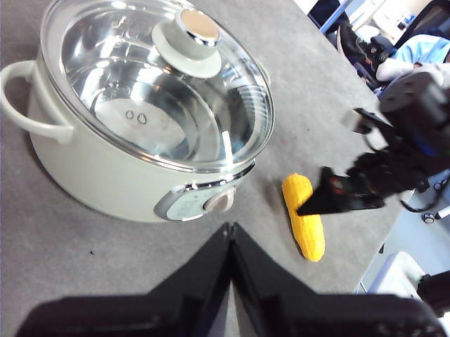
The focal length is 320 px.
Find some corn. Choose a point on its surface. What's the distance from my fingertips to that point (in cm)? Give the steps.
Where the fingertips would meet: at (230, 233), depth ≈ 13.3 cm
Corn: at (304, 226), depth ≈ 46.4 cm
Forward = object depth - fingertip depth = 46.4 - 13.3 = 33.1 cm
Right of the fingertips ≈ 10.7 cm
Down from the fingertips ≈ 5.7 cm
Straight-line distance = sqrt(forward^2 + right^2 + down^2) = sqrt(33.1^2 + 10.7^2 + 5.7^2) = 35.3 cm
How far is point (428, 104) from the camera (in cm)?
30.8
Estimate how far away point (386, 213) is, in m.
0.63
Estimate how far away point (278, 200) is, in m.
0.51
